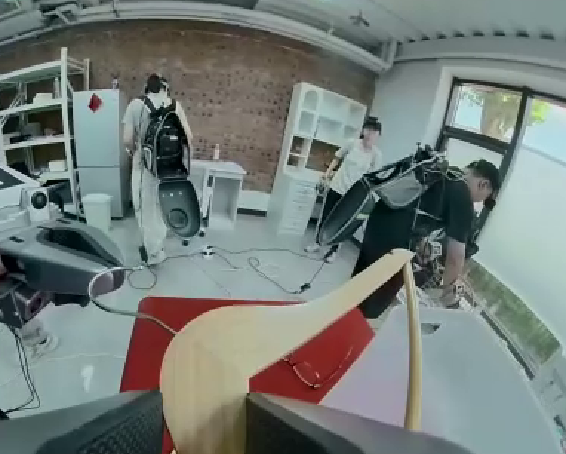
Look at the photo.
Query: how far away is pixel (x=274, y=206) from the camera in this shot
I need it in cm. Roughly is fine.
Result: approximately 344 centimeters
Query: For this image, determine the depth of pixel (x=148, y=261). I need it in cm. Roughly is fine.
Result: approximately 175 centimeters
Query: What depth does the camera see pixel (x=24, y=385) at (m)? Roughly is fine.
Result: approximately 0.46 meters
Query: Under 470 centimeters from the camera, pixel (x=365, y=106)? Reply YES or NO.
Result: YES
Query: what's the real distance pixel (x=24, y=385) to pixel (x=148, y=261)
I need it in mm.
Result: approximately 1399 millimeters
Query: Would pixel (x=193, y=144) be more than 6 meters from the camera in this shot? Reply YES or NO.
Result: NO
